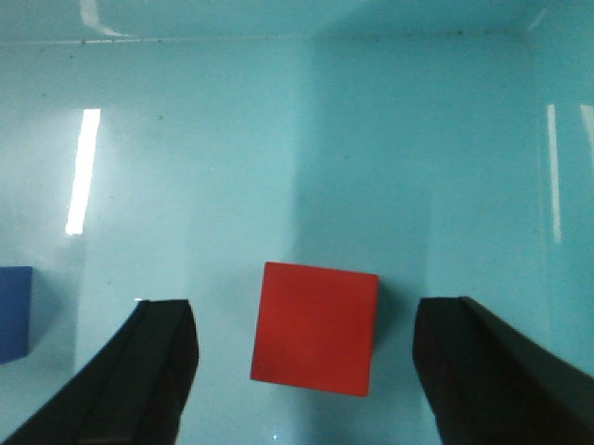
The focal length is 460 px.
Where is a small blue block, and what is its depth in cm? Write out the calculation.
Location: (14, 313)
Edges: (16, 266), (16, 359)
Size in the image = 359 - 266 = 93 px
Physical size ~ 3.5 cm
Distance = focal length * physical size / size in the image = 460 * 3.5 / 93 = 17.3 cm
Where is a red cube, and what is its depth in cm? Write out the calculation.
Location: (315, 329)
Edges: (308, 388), (324, 268)
Size in the image = sqrt((324 - 308)**2 + (388 - 268)**2) = 121 px
Physical size ~ 3.5 cm
Distance = focal length * physical size / size in the image = 460 * 3.5 / 121 = 13.3 cm
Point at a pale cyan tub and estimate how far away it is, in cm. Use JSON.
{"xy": [278, 139], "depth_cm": 18.3}
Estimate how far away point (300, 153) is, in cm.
18.2
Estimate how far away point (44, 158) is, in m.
0.190
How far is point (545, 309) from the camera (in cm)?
16.5
